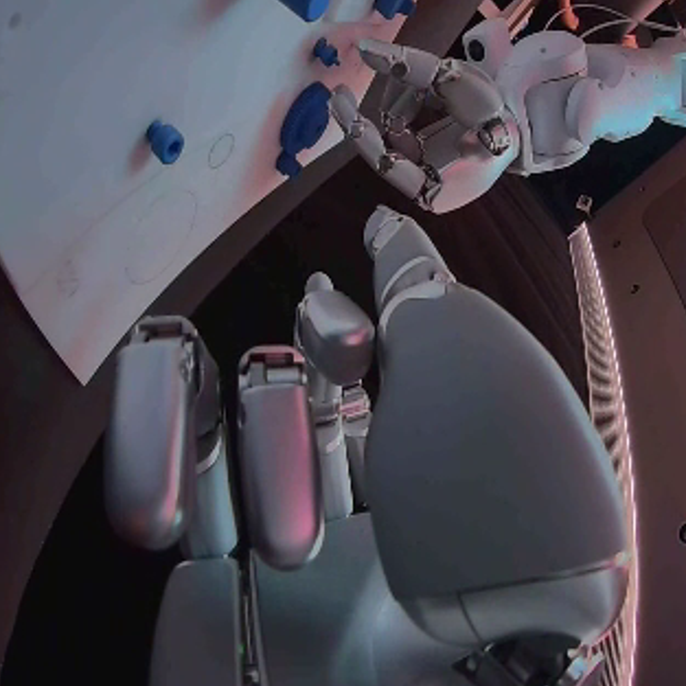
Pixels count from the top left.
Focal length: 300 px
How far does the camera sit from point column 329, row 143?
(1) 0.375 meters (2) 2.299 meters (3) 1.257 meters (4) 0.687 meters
1

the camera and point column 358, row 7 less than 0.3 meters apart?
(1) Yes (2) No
1

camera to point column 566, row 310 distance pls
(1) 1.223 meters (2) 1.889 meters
2

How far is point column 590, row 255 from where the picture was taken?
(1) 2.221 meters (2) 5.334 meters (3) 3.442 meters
1

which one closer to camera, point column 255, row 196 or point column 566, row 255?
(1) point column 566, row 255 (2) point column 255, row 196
2

